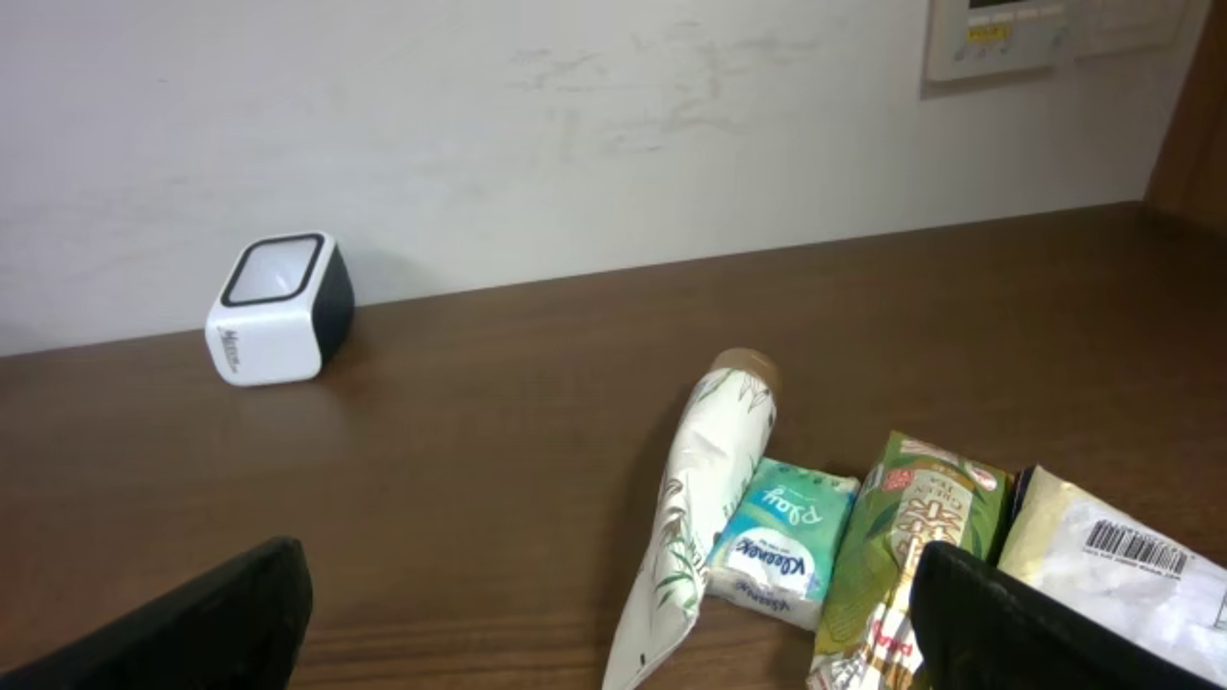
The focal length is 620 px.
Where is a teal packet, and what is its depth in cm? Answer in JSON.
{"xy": [777, 545], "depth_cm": 26.8}
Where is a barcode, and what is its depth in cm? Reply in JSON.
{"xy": [1118, 539], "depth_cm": 21.6}
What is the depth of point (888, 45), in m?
0.539
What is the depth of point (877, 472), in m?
0.280
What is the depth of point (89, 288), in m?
0.612
